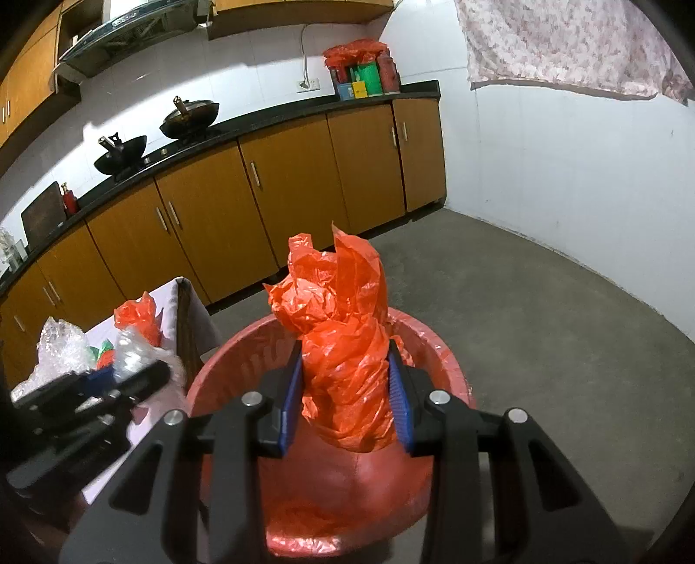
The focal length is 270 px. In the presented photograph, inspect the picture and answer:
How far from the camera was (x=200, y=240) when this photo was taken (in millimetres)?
1011

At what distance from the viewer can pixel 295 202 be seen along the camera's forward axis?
1.155 m

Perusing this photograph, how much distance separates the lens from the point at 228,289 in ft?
3.853

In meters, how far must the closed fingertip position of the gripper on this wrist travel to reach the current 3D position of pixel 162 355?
0.119

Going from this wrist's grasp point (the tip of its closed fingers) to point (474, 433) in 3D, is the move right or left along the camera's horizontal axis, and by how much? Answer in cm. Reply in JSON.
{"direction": "right", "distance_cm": 3.3}

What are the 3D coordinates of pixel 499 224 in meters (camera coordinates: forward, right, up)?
(1.318, 0.876, 0.339)

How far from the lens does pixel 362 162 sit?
121.7 cm

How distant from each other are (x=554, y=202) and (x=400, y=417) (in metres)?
1.378

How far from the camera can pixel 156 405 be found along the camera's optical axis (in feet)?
0.399

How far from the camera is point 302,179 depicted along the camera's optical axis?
1121 mm

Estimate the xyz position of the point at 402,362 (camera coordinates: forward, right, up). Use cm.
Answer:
(9.9, 2.2, -3.1)

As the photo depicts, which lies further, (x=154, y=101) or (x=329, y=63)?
(x=329, y=63)

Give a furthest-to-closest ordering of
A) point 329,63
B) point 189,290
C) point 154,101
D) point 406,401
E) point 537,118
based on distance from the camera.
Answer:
point 329,63 > point 154,101 > point 537,118 > point 189,290 > point 406,401

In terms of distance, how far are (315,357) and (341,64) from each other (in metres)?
1.803

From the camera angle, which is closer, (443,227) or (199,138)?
(199,138)

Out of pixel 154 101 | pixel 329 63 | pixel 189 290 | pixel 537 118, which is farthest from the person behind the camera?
pixel 329 63

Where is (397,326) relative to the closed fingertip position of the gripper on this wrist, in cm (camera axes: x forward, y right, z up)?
(15.7, 5.5, -1.1)

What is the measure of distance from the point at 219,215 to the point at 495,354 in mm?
1165

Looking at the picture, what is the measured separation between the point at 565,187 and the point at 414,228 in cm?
89.0

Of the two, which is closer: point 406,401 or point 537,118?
point 406,401

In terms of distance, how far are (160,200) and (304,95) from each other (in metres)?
1.137

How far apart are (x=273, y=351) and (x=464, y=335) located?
27.85 inches

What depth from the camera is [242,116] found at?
4.202ft

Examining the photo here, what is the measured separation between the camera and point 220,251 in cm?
107.9

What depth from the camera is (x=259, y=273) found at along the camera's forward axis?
122.5 centimetres

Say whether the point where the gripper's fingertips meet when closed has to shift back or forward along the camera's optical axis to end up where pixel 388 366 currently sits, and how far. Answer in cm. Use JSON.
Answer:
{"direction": "back", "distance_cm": 2.6}

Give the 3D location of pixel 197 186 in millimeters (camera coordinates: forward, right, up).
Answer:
(906, -600, 391)
